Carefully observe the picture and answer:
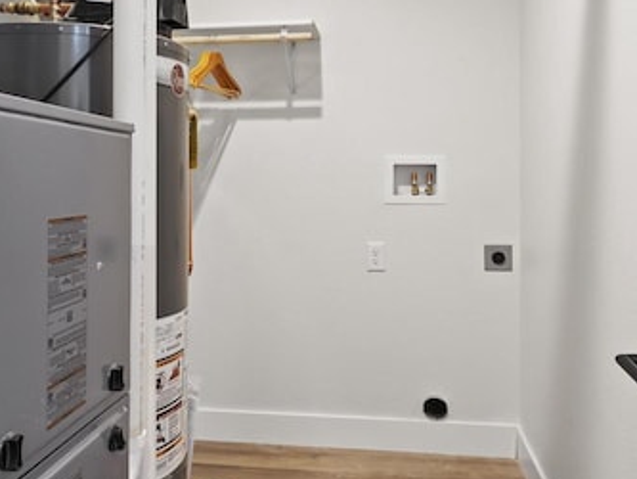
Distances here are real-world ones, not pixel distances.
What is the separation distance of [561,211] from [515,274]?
0.77m

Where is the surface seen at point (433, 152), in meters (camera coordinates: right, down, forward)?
(0.51, -0.40, 2.96)

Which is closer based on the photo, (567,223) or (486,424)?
(567,223)

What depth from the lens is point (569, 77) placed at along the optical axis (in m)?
2.13

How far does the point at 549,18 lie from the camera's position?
2354 millimetres

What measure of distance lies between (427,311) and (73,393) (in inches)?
84.7

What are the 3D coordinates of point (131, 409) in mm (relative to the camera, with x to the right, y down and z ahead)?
(-385, 343, 1356)

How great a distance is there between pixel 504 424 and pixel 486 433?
0.09 metres

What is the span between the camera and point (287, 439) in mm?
3112

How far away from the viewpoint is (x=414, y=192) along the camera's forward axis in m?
3.00

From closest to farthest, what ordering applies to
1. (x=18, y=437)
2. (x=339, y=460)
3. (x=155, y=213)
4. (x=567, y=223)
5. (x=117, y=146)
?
1. (x=18, y=437)
2. (x=117, y=146)
3. (x=155, y=213)
4. (x=567, y=223)
5. (x=339, y=460)

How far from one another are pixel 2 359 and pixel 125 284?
15.3 inches

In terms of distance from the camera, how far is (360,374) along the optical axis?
10.1ft

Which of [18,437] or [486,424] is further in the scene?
[486,424]

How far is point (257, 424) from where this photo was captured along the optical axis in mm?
3125

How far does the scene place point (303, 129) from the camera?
119 inches

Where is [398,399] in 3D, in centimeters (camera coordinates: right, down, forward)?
(36, 71, 306)

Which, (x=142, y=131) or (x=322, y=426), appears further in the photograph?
(x=322, y=426)

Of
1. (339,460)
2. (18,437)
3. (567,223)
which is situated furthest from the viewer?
(339,460)

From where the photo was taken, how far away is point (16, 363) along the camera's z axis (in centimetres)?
90

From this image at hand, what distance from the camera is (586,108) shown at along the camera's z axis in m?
1.95

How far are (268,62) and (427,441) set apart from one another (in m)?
1.86

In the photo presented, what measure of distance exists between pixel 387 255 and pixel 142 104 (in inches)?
73.5
